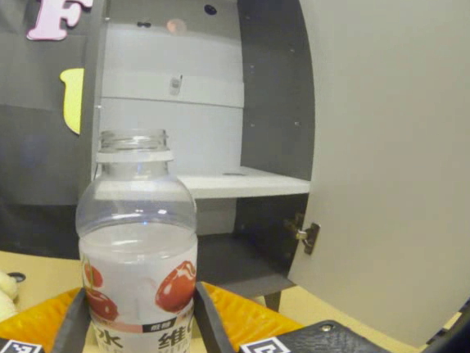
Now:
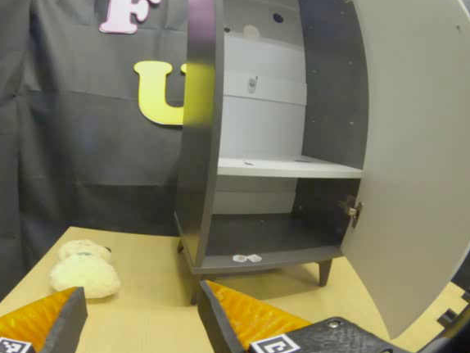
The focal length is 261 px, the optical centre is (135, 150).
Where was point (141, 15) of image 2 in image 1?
[71, 20]
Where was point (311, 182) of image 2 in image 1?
[253, 201]
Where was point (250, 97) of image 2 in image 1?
[172, 100]
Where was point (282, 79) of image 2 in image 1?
[213, 77]
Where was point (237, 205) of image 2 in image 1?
hidden
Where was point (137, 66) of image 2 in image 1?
[64, 75]
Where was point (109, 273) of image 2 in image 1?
[1, 304]
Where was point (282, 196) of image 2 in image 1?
[222, 215]
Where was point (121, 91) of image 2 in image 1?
[45, 102]
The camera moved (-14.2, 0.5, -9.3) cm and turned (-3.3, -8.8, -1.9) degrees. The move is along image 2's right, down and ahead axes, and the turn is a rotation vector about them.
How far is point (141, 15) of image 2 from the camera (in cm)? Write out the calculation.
In image 1: (71, 20)
Lens distortion: too large to triangulate
Estimated depth ≈ 116.5 cm
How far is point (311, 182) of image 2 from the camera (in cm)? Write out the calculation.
In image 1: (253, 201)
Lens distortion: too large to triangulate
Estimated depth ≈ 60.4 cm
